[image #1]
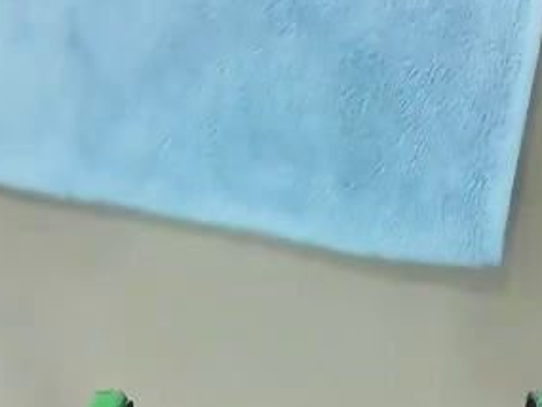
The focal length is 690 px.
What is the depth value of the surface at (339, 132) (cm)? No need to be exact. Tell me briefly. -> 25 cm, roughly.
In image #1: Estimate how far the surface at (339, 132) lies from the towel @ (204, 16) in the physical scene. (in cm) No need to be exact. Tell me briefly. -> 7 cm or so.
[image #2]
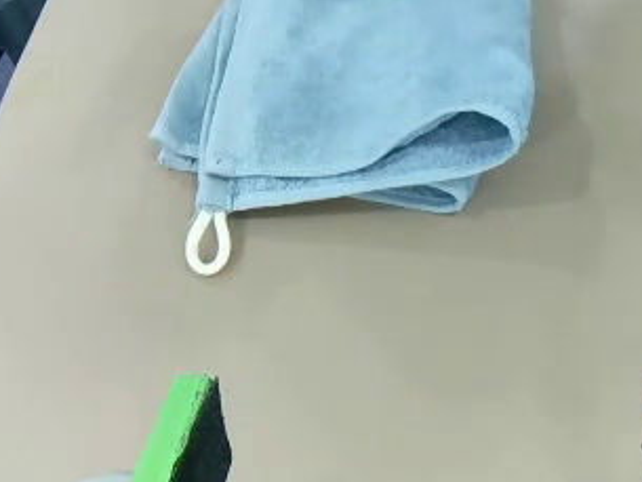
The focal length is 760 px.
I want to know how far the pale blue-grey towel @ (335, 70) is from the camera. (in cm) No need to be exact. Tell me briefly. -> About 41 cm from the camera.
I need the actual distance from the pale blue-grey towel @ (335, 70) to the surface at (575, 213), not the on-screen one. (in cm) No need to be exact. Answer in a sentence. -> I'd say 15 cm.
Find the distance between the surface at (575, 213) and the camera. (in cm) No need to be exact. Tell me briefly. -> Roughly 36 cm.
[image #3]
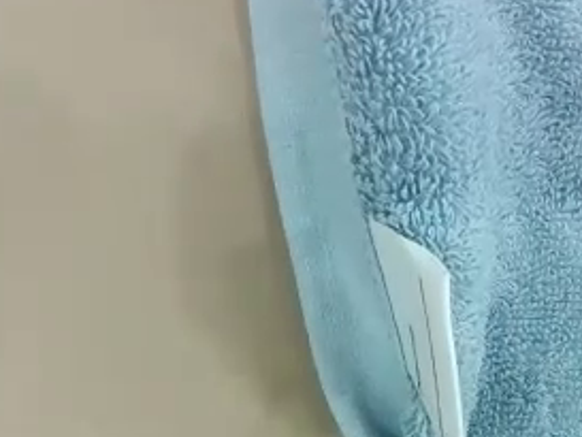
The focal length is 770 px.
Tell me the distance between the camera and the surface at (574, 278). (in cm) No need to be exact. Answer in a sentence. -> I'd say 14 cm.
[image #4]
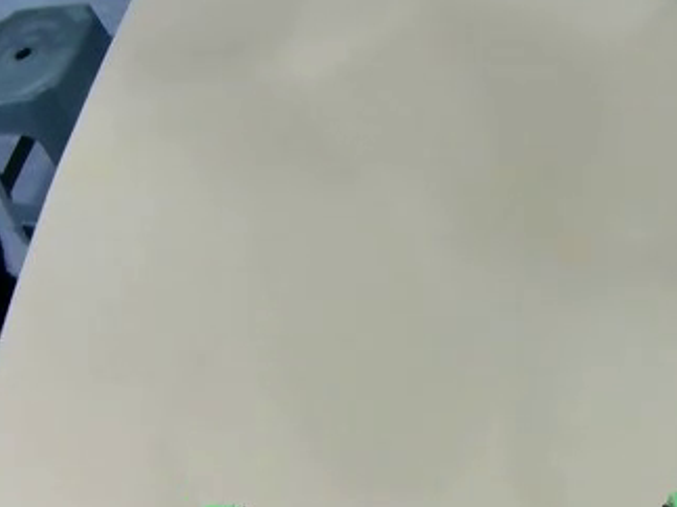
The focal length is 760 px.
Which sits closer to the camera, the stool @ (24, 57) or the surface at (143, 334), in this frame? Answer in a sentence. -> That would be the surface at (143, 334).
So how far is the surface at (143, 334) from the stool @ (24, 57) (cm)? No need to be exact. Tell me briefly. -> ~113 cm
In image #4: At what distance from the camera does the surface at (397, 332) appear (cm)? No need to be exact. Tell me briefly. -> About 40 cm from the camera.
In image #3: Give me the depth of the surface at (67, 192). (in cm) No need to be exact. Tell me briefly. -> Somewhere near 14 cm.
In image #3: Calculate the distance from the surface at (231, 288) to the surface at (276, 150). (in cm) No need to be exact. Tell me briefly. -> 3 cm or so.
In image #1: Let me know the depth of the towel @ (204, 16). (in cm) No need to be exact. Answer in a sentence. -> It's about 25 cm away.
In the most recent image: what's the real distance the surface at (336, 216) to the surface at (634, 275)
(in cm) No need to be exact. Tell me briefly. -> ~18 cm
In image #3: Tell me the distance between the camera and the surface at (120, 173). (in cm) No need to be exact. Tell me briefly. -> 14 cm or so.
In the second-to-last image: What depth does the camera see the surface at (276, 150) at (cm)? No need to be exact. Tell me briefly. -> Somewhere near 13 cm.
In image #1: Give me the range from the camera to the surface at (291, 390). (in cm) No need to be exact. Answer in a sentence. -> I'd say 27 cm.
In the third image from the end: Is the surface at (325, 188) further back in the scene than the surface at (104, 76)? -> no
